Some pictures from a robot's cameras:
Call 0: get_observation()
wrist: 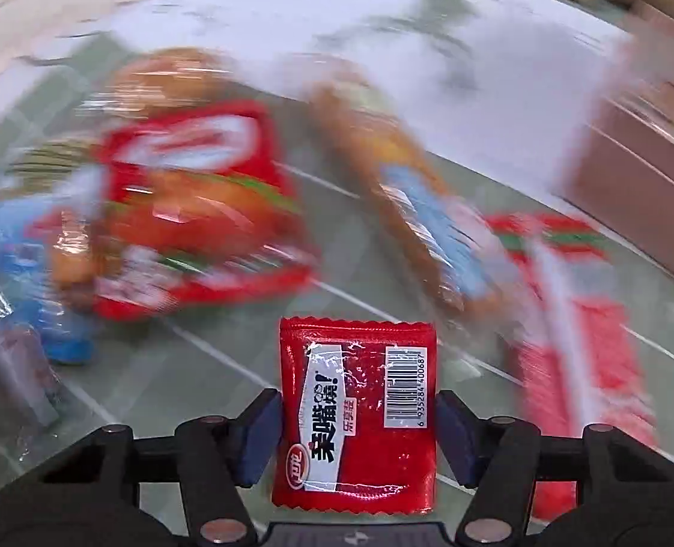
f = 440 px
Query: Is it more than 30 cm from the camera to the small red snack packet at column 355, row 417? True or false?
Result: False.
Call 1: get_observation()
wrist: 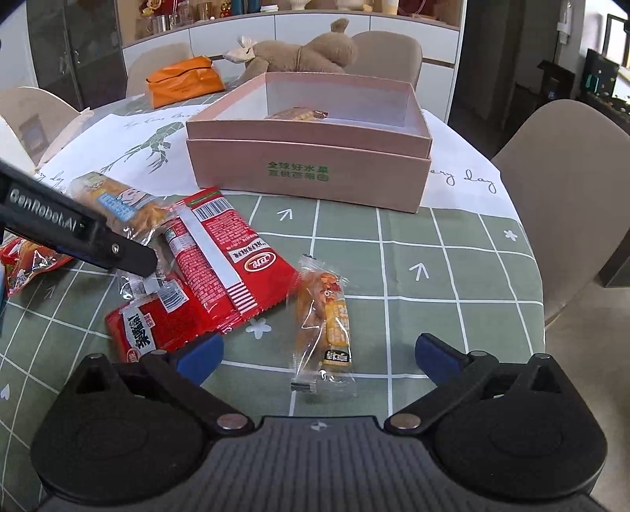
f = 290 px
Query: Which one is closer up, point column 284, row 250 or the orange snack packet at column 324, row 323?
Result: The orange snack packet at column 324, row 323.
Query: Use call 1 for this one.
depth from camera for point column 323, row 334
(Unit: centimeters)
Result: Approximately 14.5 cm.
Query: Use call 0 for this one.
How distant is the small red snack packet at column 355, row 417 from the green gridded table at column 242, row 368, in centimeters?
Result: Approximately 7.6 cm.
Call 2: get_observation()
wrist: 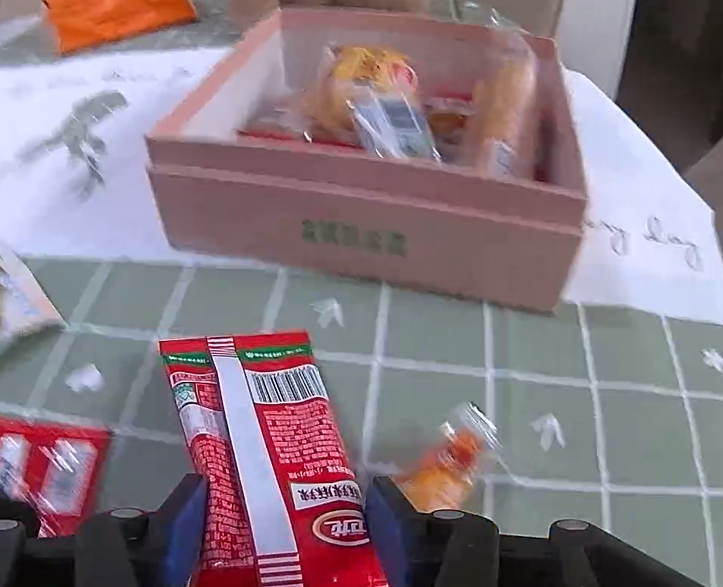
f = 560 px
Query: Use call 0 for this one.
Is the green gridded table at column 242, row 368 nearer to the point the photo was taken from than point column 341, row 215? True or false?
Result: True.
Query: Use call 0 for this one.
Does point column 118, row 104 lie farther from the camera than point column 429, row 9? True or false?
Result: False.
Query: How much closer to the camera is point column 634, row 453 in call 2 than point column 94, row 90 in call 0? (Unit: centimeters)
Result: 7.3 cm.
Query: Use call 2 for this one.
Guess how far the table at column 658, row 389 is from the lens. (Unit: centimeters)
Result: Approximately 22.9 cm.
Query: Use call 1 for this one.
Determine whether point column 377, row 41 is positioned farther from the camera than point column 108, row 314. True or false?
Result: True.
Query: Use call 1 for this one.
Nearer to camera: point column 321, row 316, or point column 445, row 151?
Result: Point column 321, row 316.
